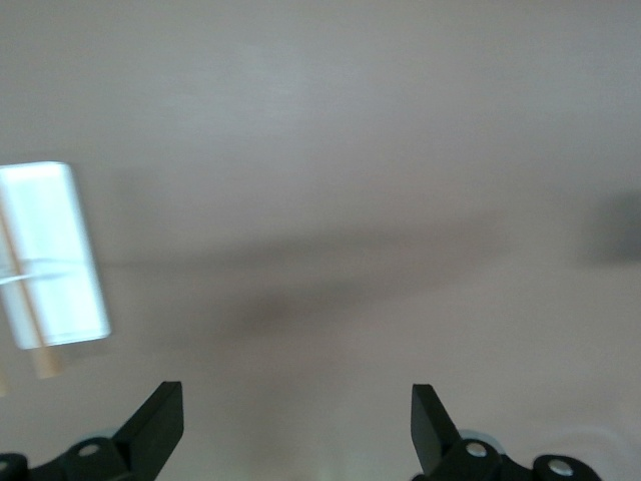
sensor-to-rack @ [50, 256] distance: 0.50 m.
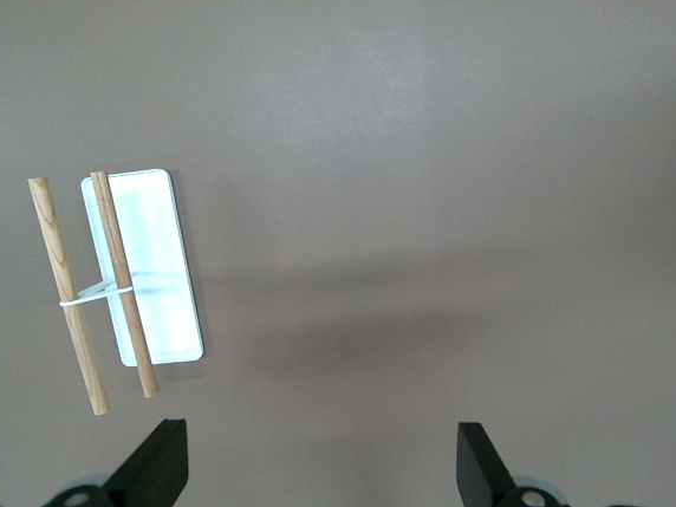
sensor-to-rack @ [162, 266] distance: 0.57 m.
